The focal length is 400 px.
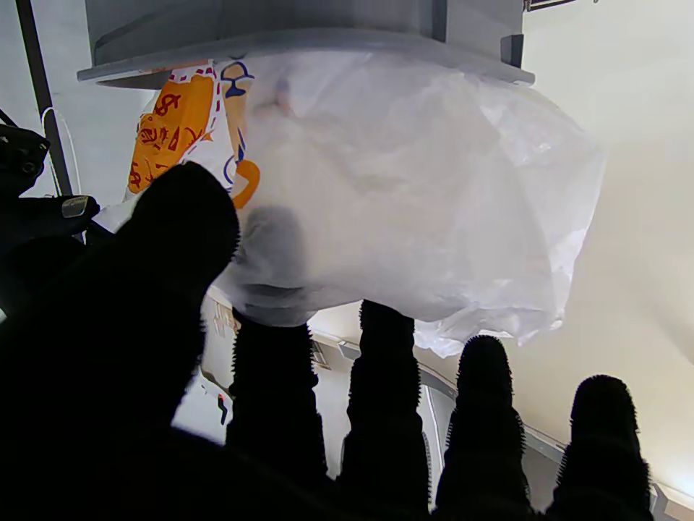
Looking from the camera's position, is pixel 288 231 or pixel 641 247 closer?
pixel 288 231

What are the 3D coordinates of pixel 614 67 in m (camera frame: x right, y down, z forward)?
(0.302, -0.217, 0.443)

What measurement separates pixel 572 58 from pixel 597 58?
26mm

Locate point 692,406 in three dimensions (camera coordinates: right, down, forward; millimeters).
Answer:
(383, 162, 430)

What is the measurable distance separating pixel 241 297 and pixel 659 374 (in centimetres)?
52.1

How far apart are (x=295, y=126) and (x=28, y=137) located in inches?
9.92

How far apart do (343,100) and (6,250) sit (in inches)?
9.88

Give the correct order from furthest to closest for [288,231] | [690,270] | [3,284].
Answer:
1. [690,270]
2. [3,284]
3. [288,231]

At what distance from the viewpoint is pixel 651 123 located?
42.9 centimetres

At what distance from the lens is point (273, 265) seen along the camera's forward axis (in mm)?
125

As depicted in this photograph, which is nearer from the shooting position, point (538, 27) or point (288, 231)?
point (288, 231)

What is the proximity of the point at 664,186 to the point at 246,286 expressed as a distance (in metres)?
0.49

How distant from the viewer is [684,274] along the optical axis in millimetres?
420

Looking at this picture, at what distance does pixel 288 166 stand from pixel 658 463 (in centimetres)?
58.0

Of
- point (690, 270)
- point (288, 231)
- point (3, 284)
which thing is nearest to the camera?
point (288, 231)

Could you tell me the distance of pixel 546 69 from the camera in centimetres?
48.1

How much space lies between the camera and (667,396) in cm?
44.4

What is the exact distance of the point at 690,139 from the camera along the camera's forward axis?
41.0cm

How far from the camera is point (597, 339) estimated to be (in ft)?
1.58

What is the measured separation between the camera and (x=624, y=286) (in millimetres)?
457

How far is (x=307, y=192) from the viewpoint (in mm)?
129

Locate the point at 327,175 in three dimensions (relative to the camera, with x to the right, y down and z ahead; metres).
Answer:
(-0.007, -0.028, 0.132)
